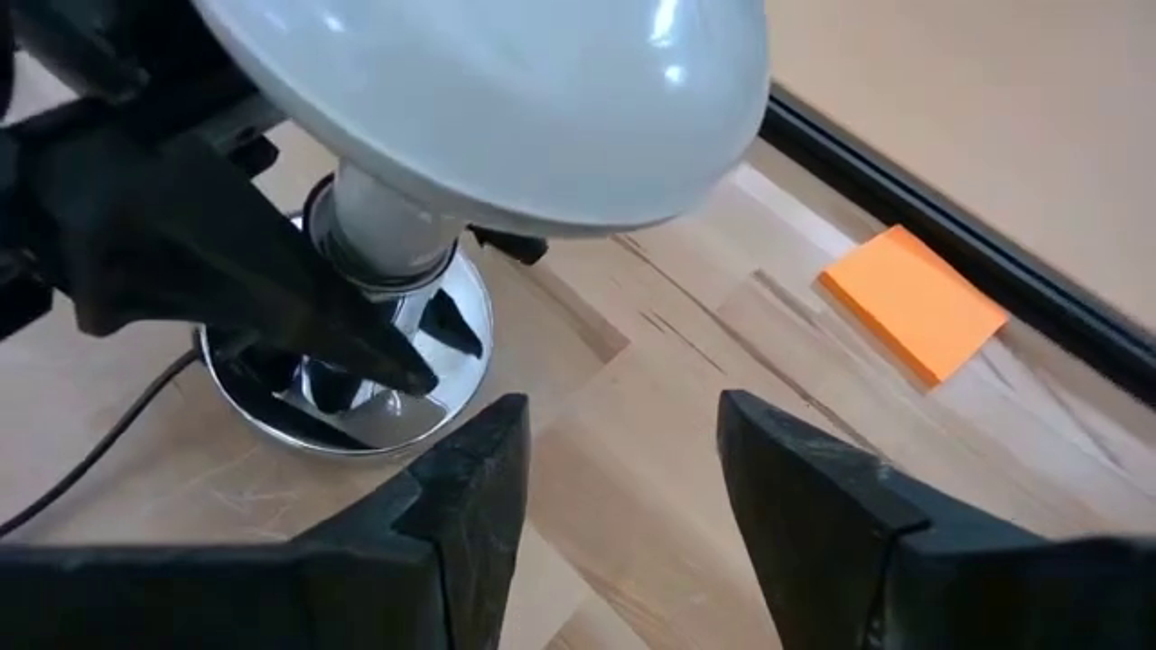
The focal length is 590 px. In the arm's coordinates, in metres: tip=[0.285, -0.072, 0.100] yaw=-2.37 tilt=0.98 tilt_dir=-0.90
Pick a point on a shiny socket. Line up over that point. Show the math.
Shiny socket: at (401, 419)
Where the gripper would land: (561, 572)
Offset right in the image: about -0.061 m
Offset up in the image: about 0.049 m
Image right, in the arm's axes = (cos(yaw), sin(yaw)) = (cos(-2.37), sin(-2.37)) = (-0.717, -0.697)
Image up, in the arm's axes = (-sin(yaw), cos(yaw)) = (0.697, -0.717)
Move = offset right * image right + offset up * image up = -0.061 * (-0.717, -0.697) + 0.049 * (0.697, -0.717) = (0.078, 0.007) m
Target = tip + move = (0.285, -0.072) + (0.078, 0.007) = (0.363, -0.065) m
Length of the move = sqrt(0.078^2 + 0.007^2) = 0.078 m
Lined up already (within 0.02 m)? 0.078 >= 0.02, so no
